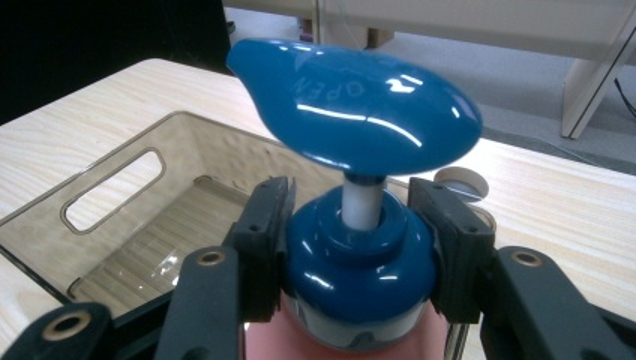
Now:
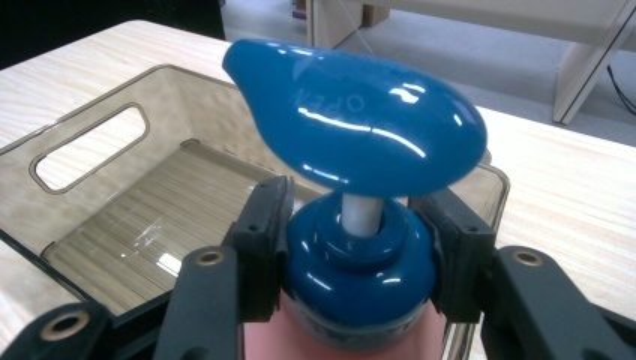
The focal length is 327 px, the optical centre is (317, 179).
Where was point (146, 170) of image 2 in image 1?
[162, 206]
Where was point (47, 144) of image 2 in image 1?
[76, 190]
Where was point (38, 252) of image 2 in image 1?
[65, 288]
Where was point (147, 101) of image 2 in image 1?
[164, 144]
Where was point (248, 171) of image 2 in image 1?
hidden
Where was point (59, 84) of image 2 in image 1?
[82, 124]
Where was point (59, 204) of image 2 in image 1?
[85, 242]
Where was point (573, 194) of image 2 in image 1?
[569, 223]
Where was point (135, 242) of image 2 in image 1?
[150, 274]
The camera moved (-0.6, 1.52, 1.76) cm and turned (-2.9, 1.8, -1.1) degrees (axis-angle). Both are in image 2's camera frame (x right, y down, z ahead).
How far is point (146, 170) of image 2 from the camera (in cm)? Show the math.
In image 1: (162, 206)
Lens distortion: small
With the camera's turn undone = (162, 206) rotated by (2.9, -1.8, 1.1) degrees = (149, 187)
Parallax in y = 187 - 170 = 17 px
Pixels from centre = 187 - 179 = 8 px
Depth = (focal length * move down - pixels from centre * move ahead) / parallax = (327 * 1.52 - 8 * 1.76) / 17 = (497.04 - 14.08) / 17 = 482.96 / 17 = 28.4 cm
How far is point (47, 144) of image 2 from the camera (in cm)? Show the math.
In image 1: (76, 190)
Lens distortion: small
With the camera's turn undone = (76, 190) rotated by (2.9, -1.8, 1.1) degrees = (60, 169)
Parallax in y = 169 - 144 = 25 px
Pixels from centre = 169 - 179 = -10 px
Depth = (focal length * move down - pixels from centre * move ahead) / parallax = (327 * 1.52 - (-10) * 1.76) / 25 = (497.04 - (-17.6)) / 25 = 514.64 / 25 = 20.6 cm
